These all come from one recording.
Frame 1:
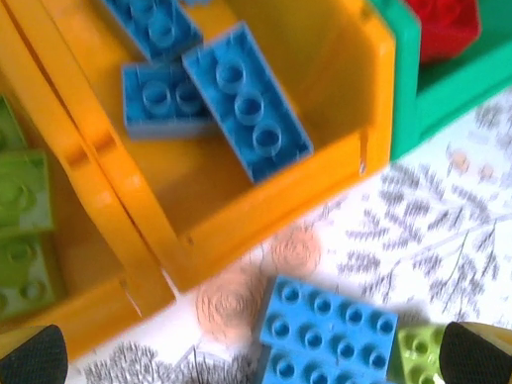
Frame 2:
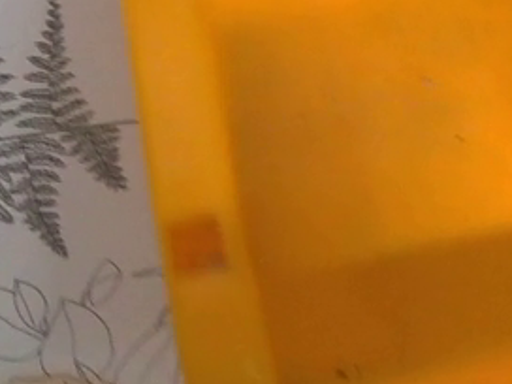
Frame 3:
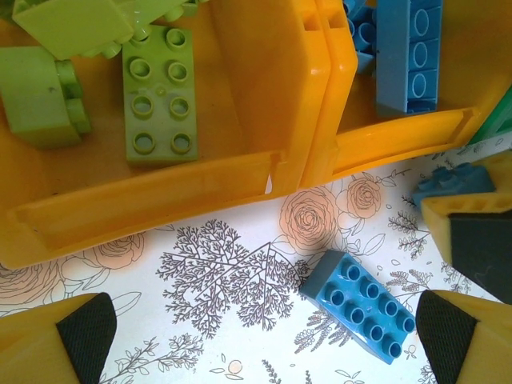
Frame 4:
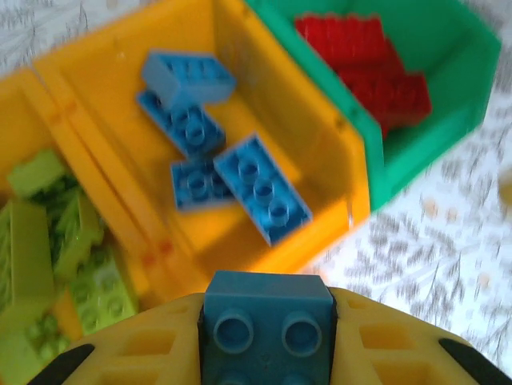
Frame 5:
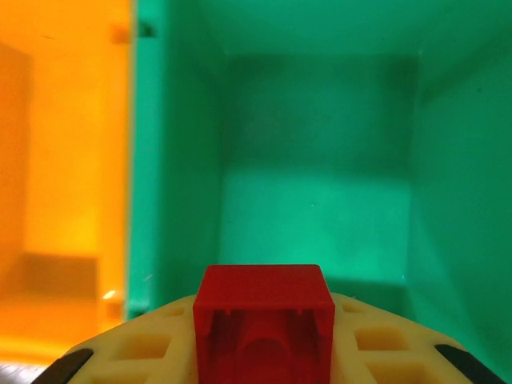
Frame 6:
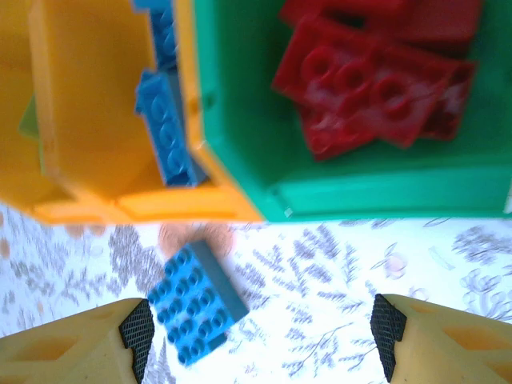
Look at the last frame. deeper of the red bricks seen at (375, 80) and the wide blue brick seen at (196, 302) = The wide blue brick
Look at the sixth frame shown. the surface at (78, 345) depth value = 6.4 cm
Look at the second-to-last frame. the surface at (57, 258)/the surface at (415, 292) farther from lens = The surface at (57, 258)
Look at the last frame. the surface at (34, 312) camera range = 38.3 cm
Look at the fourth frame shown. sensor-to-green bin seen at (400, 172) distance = 20.7 cm
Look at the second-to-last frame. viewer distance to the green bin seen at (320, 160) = 16.4 cm
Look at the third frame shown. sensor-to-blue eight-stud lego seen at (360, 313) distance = 16.6 cm
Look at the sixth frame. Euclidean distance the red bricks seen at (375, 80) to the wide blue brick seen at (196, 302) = 17.8 cm
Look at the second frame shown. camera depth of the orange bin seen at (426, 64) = 17.2 cm
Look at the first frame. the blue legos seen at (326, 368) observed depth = 17.5 cm
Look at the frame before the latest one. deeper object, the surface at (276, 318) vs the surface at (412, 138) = The surface at (412, 138)
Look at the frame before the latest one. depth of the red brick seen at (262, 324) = 7.1 cm
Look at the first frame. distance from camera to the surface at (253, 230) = 17.1 cm
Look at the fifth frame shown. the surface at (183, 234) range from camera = 12.7 cm
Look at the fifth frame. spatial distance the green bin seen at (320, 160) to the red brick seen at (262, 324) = 10.9 cm
